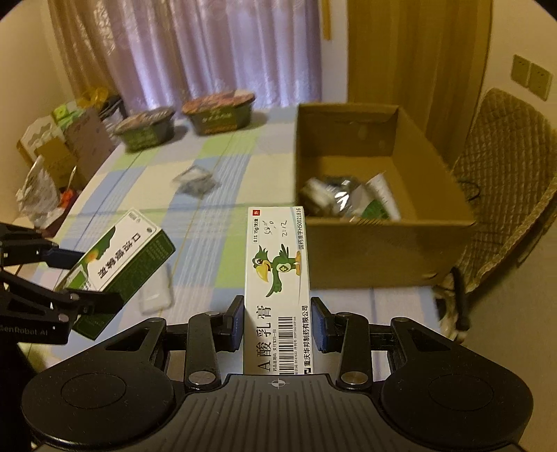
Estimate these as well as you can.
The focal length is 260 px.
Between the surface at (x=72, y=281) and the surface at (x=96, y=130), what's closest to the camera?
the surface at (x=72, y=281)
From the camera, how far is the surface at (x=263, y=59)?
1292 millimetres
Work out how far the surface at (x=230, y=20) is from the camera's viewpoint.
1090 millimetres
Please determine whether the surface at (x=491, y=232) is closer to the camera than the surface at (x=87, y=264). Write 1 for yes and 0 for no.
0
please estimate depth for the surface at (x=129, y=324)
331 millimetres
